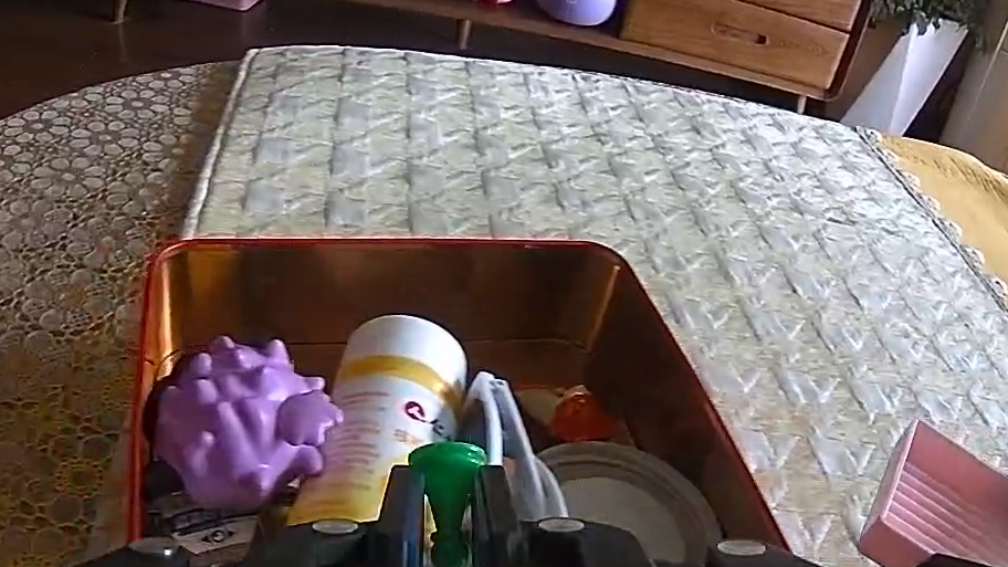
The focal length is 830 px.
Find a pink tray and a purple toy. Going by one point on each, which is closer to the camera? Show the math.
Pink tray: pixel (941, 501), depth ≈ 15.7 cm
Purple toy: pixel (241, 427), depth ≈ 22.0 cm
Comparison: 15.7 < 22.0
Answer: pink tray
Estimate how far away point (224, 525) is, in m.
0.232
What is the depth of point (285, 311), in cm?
31.1
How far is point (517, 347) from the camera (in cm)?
34.7
